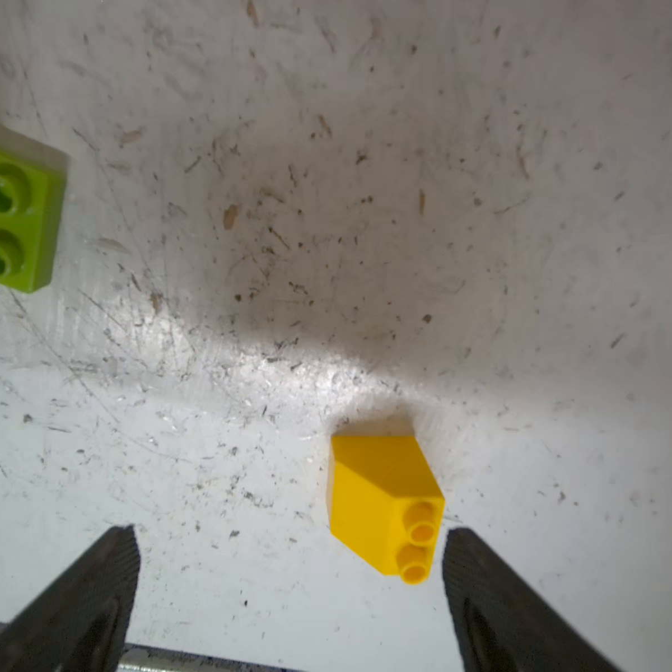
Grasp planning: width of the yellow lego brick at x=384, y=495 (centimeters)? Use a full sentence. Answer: The yellow lego brick at x=384, y=495 is approximately 3.9 centimeters in width.
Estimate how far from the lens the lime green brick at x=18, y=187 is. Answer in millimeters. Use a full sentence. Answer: Looking through the camera, the lime green brick at x=18, y=187 is about 92 millimeters away.
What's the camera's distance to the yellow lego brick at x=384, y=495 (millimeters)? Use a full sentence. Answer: Along the camera's viewing axis, the yellow lego brick at x=384, y=495 is 113 millimeters out.
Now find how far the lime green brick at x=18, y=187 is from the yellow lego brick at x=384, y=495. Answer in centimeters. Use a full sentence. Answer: A straight line from the yellow lego brick at x=384, y=495 to the lime green brick at x=18, y=187 would be 12.6 centimeters long.
